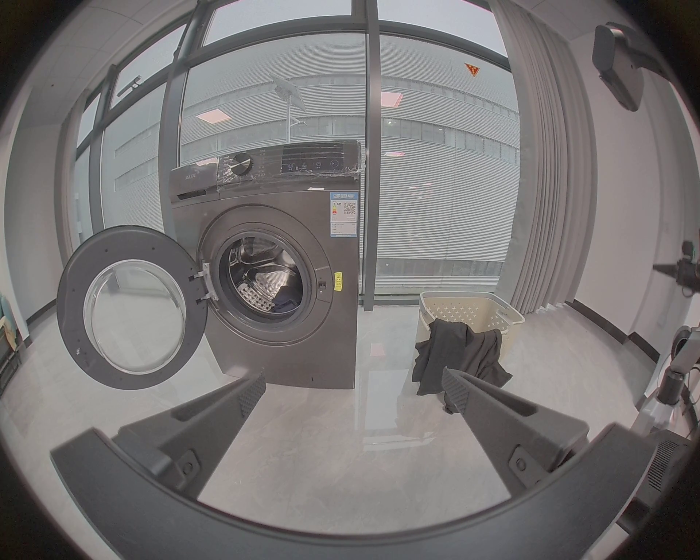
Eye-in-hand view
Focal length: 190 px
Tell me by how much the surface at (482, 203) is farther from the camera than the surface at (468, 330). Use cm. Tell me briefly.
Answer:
Roughly 61.6cm farther from the camera.
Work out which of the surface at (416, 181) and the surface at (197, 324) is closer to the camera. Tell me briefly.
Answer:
the surface at (197, 324)
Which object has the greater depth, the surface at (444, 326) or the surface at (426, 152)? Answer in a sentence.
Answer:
That would be the surface at (426, 152).
